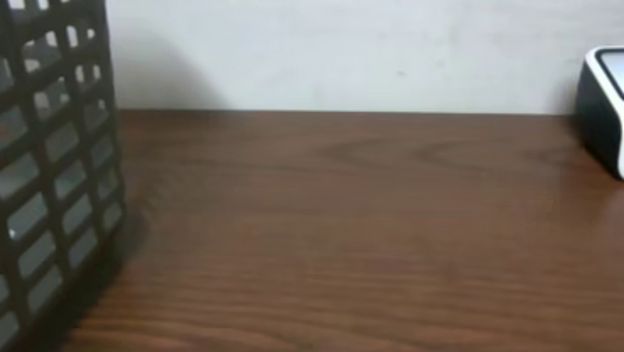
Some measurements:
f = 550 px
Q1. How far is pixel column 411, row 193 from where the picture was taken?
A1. 46.3 centimeters.

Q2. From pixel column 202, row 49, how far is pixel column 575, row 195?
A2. 39.9 centimeters.

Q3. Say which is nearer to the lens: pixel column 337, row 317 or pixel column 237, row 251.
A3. Pixel column 337, row 317.

